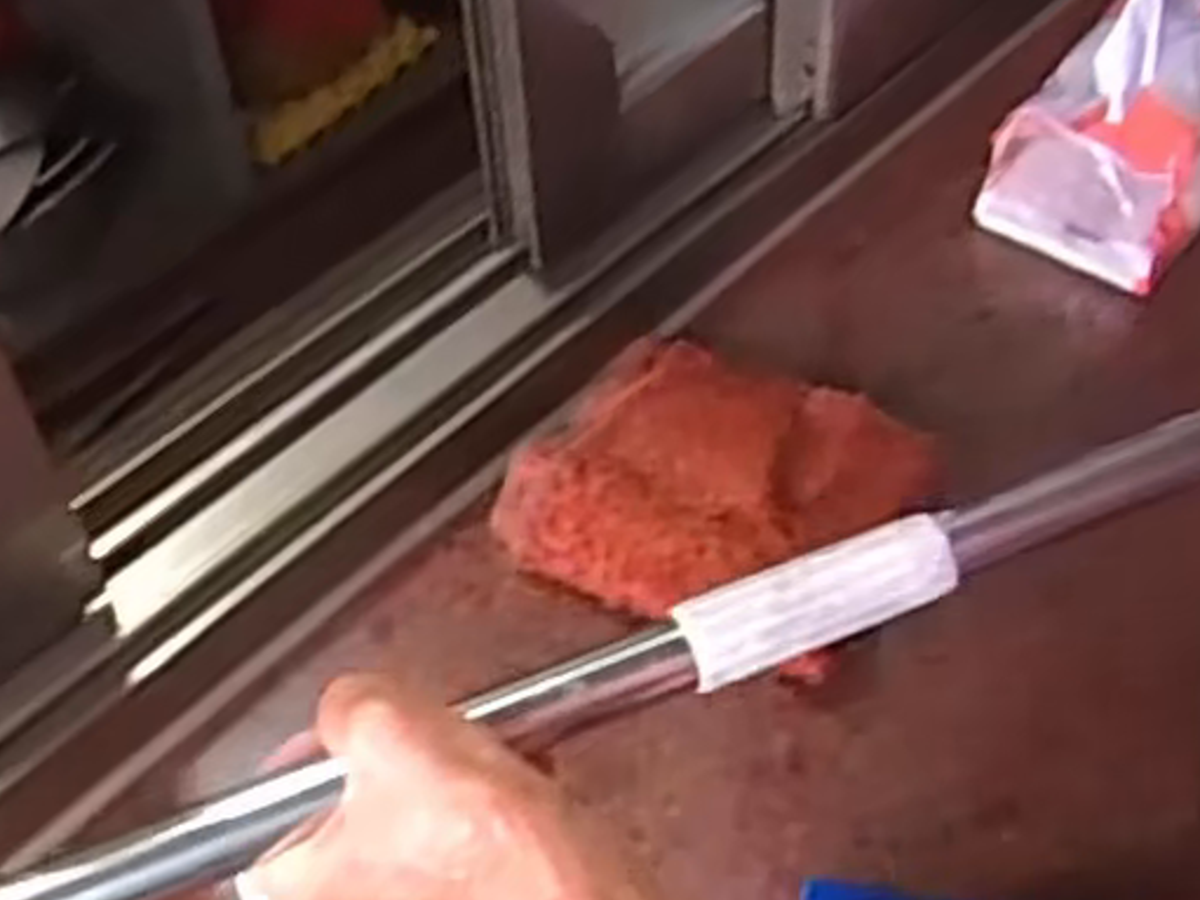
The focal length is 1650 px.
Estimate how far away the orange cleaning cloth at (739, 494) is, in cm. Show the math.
Edge pixels: (503, 552), (876, 401)
Actual span: about 15.9 cm
Span in pixels = sqrt((876 - 503)^2 + (552 - 401)^2) = 402 px
Distance = focal length * actual span / span in pixels = 1650 * 15.9 / 402 = 65.3 cm
